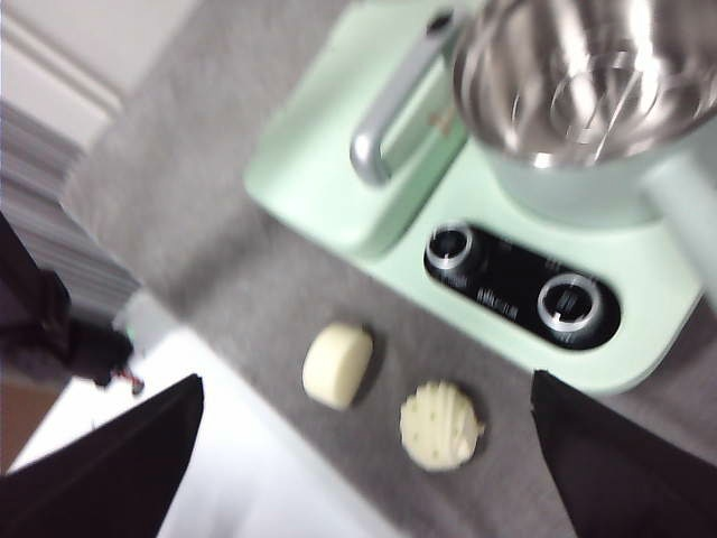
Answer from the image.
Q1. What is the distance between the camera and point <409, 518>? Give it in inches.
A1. 14.1 in

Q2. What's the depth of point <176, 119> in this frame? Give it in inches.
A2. 27.6 in

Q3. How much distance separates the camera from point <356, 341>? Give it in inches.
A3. 15.7 in

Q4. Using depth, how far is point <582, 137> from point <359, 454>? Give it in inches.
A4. 10.8 in

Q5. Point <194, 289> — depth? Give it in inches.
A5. 21.8 in

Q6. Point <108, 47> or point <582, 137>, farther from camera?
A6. point <108, 47>

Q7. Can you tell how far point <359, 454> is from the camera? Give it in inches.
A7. 15.5 in

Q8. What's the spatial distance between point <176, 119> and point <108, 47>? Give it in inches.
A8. 37.6 in

